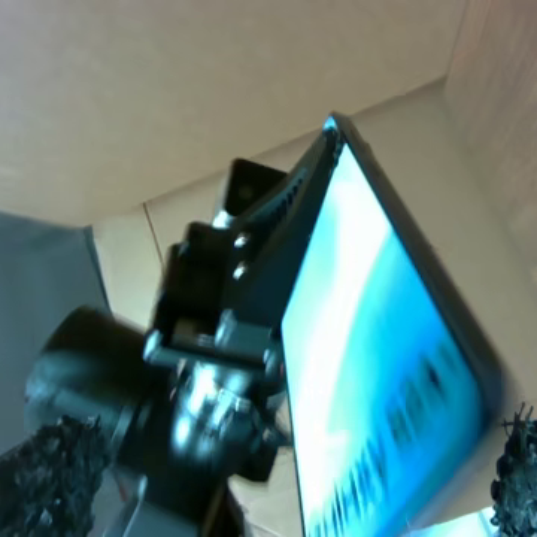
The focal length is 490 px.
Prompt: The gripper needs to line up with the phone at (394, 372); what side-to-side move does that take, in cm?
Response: 1.8 centimetres right

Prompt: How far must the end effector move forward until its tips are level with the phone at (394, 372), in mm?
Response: 8 millimetres

